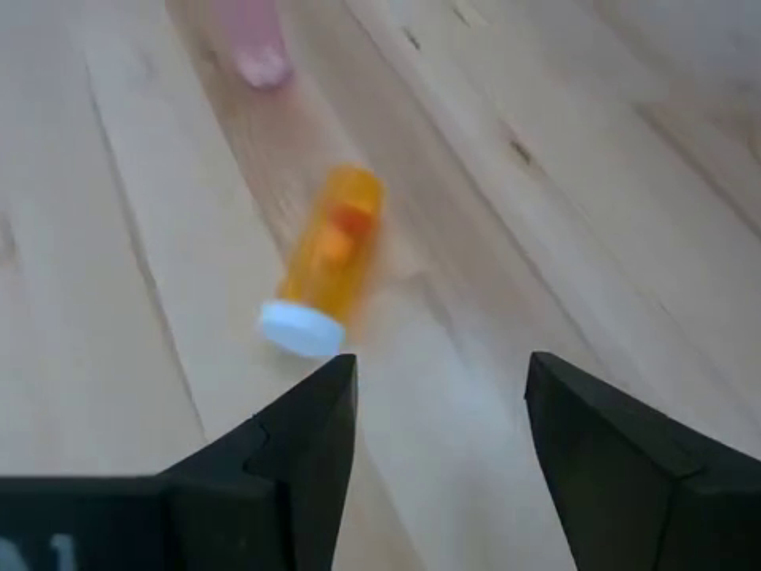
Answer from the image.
[request] If the image centre were the origin and the x-axis pointed left, would the pink bottle at (251, 24)'s x value be negative or positive?
[reply] positive
[request] Relative to the pink bottle at (251, 24), which way, left or right in the camera view, is the gripper's sideways misalignment?
[reply] right
